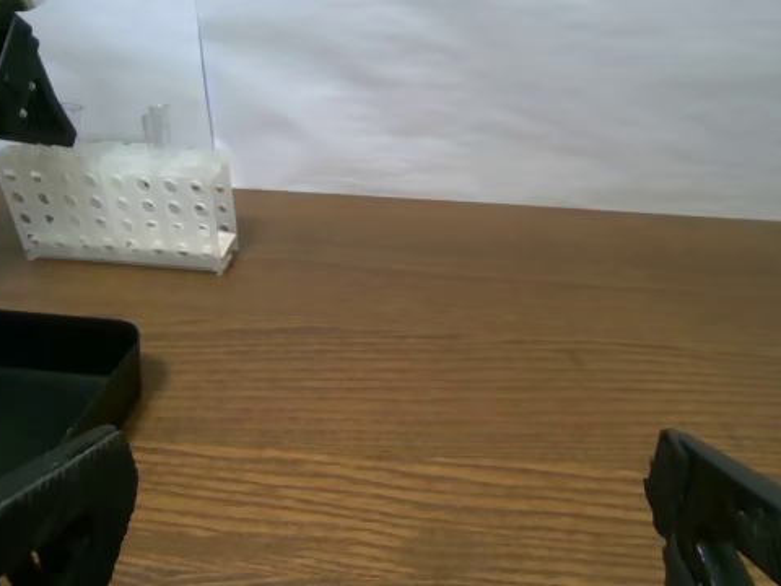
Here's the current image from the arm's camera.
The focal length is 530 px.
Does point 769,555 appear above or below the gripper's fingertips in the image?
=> below
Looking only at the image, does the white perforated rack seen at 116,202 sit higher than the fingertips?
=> yes
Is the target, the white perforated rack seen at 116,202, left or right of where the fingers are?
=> left
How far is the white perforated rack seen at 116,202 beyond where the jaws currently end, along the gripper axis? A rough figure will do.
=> roughly 14 inches
